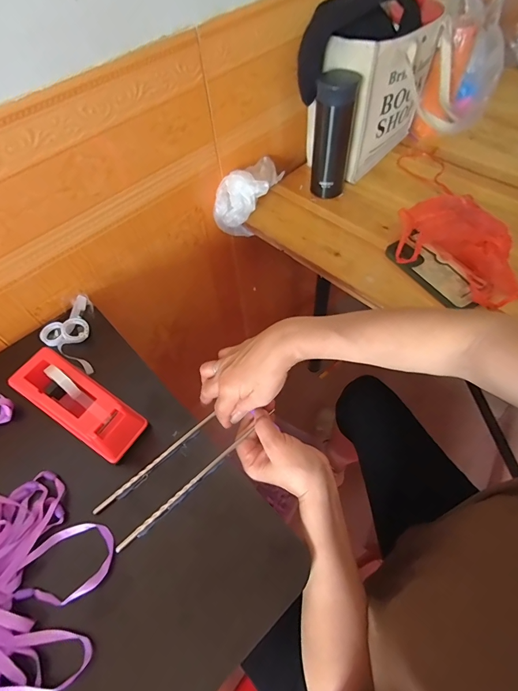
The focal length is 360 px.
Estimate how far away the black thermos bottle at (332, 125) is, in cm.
64.3
